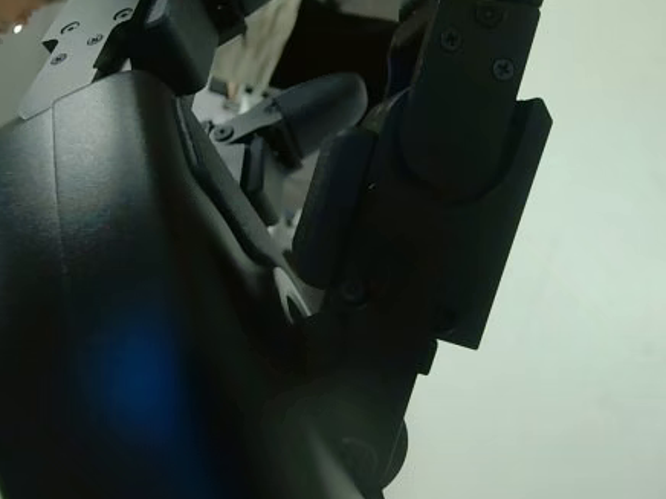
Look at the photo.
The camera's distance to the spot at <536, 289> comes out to 30.6 centimetres.
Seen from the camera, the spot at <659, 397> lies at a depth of 22.7 centimetres.
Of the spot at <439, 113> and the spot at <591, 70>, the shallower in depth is the spot at <439, 113>.
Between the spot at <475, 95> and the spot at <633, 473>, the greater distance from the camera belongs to the spot at <633, 473>.
